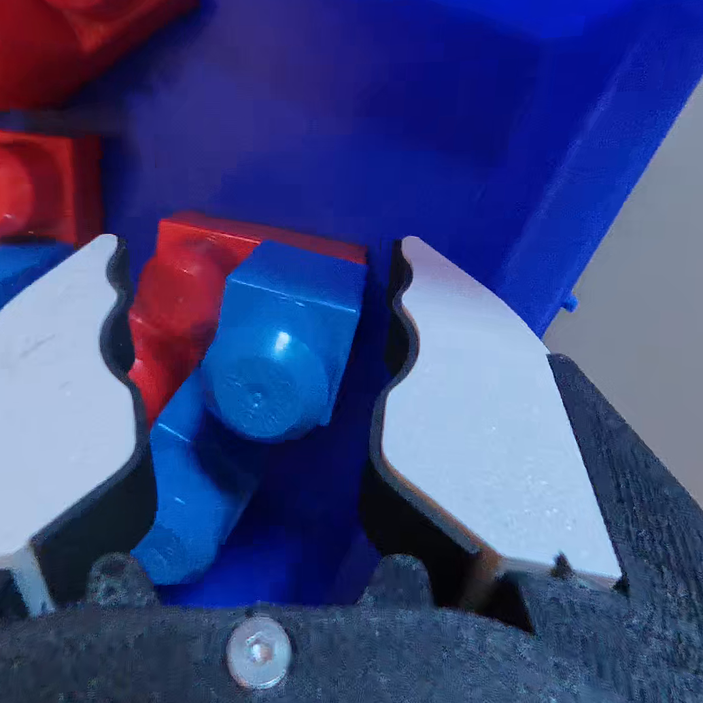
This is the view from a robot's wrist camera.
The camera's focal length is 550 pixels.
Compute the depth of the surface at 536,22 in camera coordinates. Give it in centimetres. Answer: ~13 cm.
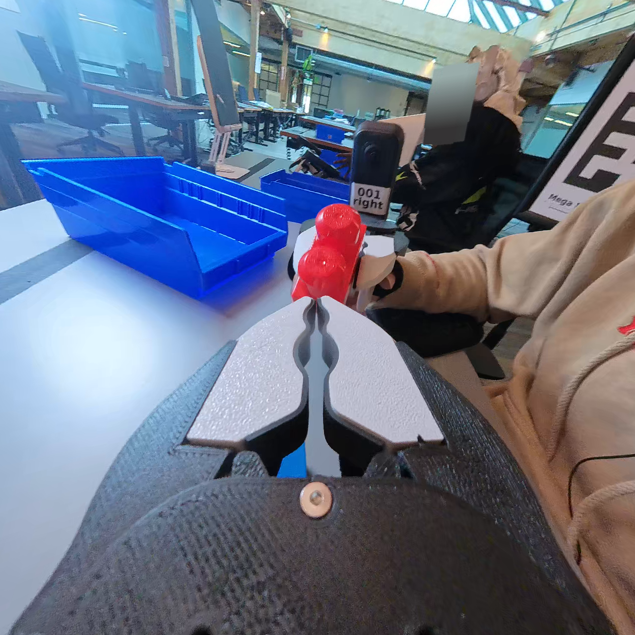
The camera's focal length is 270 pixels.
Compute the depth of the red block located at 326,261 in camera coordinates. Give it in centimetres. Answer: ~15 cm.
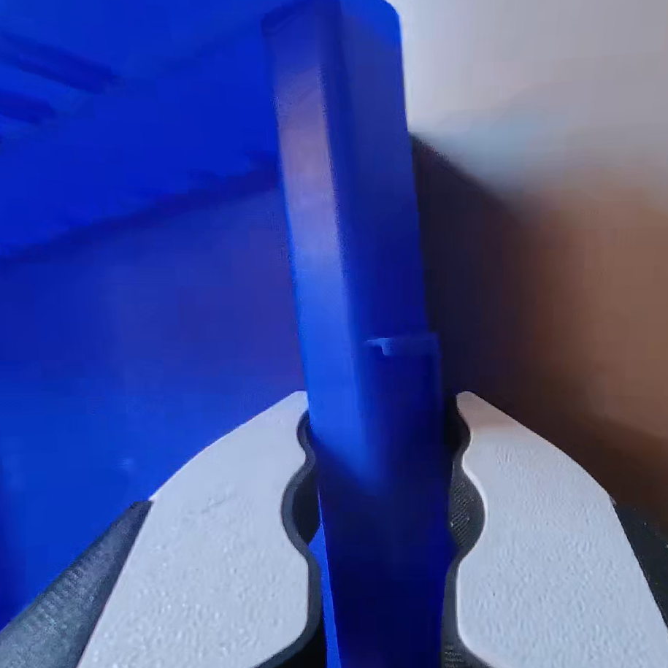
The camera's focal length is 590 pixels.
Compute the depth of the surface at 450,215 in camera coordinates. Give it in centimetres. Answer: ~15 cm.
